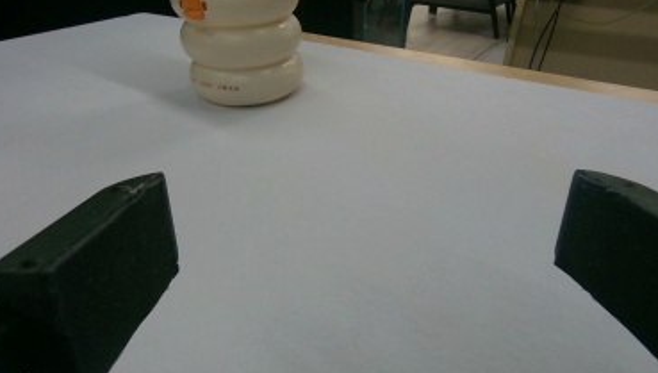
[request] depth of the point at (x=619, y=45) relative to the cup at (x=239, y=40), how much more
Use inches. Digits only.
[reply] 36
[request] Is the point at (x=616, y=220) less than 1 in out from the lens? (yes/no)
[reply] No
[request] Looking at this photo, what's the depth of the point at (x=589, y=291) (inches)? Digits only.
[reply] 3
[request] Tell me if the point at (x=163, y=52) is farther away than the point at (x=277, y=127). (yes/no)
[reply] Yes
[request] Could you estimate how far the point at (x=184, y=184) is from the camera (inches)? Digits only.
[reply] 10
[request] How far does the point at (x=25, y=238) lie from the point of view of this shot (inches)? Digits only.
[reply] 8
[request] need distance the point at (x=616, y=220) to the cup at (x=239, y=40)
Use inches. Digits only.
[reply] 11
